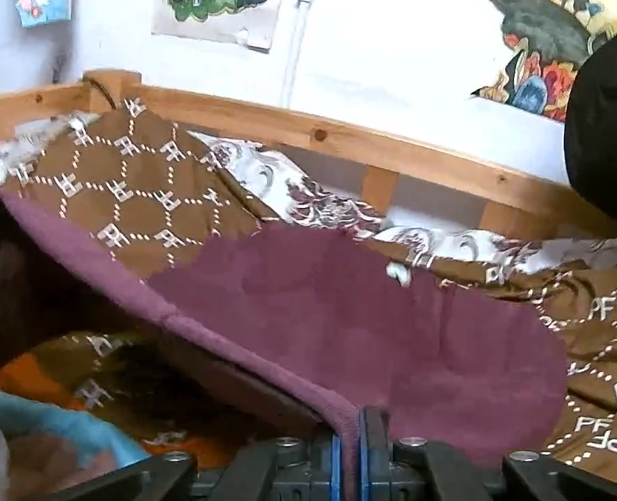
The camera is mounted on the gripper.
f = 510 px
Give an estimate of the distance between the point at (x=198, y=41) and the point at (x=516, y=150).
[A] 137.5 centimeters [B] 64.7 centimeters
B
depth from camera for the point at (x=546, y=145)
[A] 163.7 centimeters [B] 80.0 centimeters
B
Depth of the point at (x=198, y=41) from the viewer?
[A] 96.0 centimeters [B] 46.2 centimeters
A
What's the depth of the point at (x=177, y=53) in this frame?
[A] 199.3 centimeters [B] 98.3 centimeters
B
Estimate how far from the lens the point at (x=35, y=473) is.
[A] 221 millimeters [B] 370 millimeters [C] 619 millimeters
B
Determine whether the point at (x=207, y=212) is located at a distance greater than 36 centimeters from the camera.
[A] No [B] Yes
B
